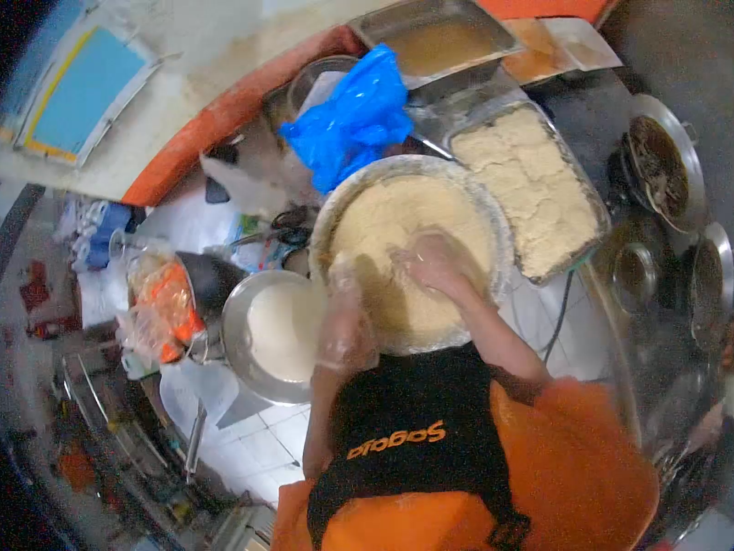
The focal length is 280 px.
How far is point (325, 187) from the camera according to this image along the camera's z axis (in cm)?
47.7

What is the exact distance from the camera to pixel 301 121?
0.45 m

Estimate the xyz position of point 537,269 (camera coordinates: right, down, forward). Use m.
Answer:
(0.342, -0.011, 0.498)

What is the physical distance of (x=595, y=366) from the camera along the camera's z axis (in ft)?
4.07

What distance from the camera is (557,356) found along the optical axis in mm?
1345

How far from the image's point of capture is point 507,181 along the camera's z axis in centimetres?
48.0

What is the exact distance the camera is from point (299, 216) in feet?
1.87

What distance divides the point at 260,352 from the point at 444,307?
1.339ft

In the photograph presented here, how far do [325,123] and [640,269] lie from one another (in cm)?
105.6

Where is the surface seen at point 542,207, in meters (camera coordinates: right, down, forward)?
(0.350, -0.138, 0.479)

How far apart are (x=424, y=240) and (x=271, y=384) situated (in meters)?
0.44

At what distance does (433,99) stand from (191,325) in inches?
28.31

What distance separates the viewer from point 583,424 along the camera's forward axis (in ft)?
0.75

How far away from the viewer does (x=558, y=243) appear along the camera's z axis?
0.47m

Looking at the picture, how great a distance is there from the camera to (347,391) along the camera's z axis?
351 millimetres

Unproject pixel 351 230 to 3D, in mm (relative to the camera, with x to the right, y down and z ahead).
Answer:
(-28, -80, 499)
